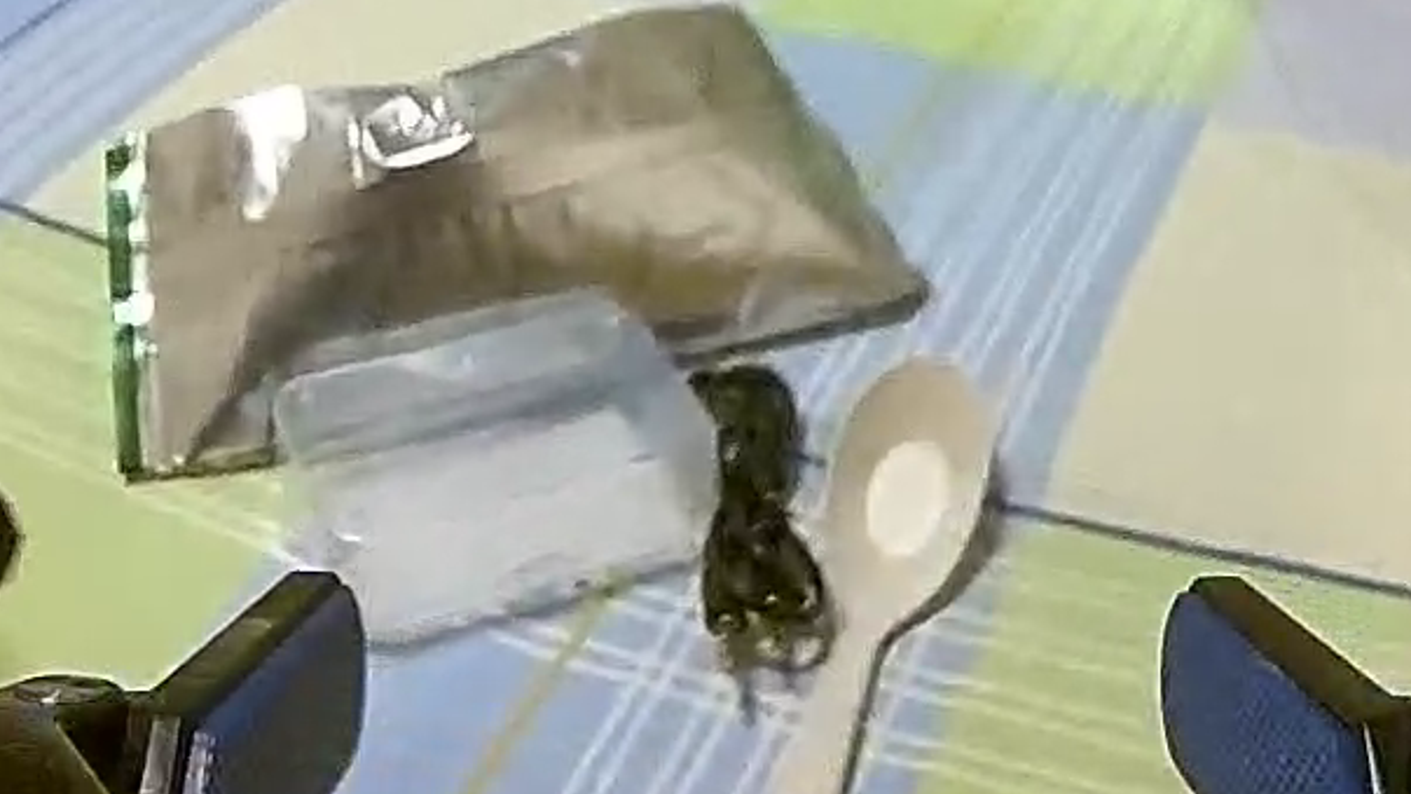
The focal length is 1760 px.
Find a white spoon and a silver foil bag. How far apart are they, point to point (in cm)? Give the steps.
White spoon: at (916, 443), depth ≈ 36.7 cm
Silver foil bag: at (644, 158), depth ≈ 39.7 cm
Difference in the image plane ≈ 8.5 cm
Depth difference = 39.7 - 36.7 = 3.0 cm
Total distance = sqrt(difference in the image plane^2 + depth difference^2) = sqrt(8.5^2 + 3.0^2) = 9.0 cm
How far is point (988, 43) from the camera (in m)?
0.530
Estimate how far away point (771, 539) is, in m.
0.350
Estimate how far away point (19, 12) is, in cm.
54.5
